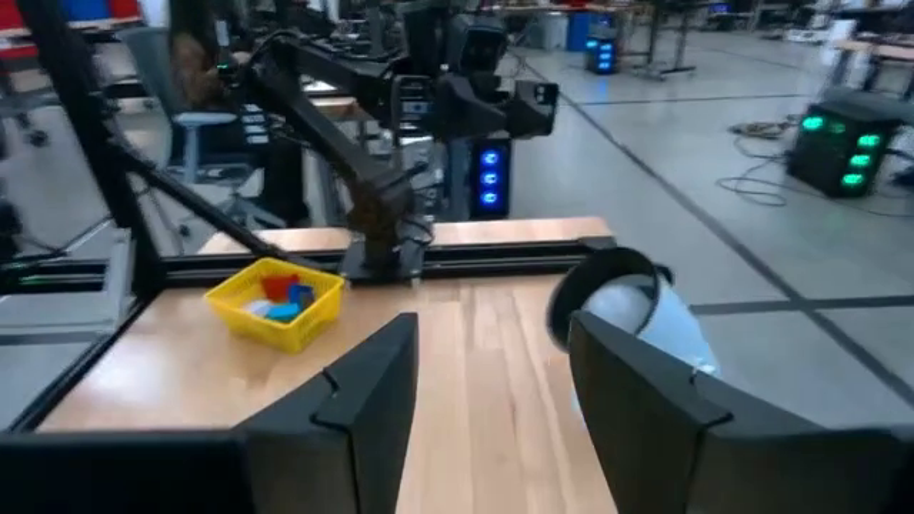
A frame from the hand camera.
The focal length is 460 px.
Question: Tell me the width of the yellow tray in the real world. Give it in cm. Just the number.
Answer: 16.7

